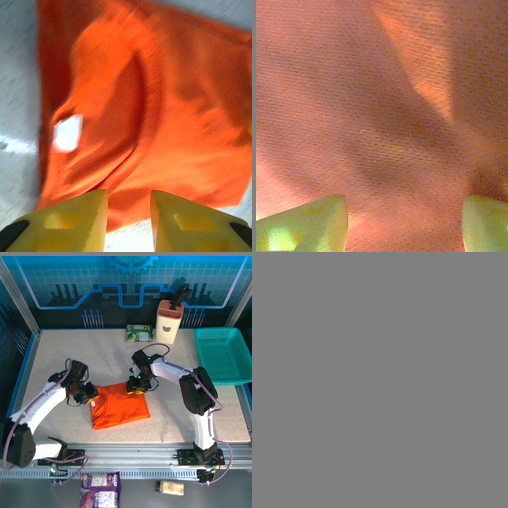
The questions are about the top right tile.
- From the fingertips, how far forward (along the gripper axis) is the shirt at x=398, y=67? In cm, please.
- 2.0 cm
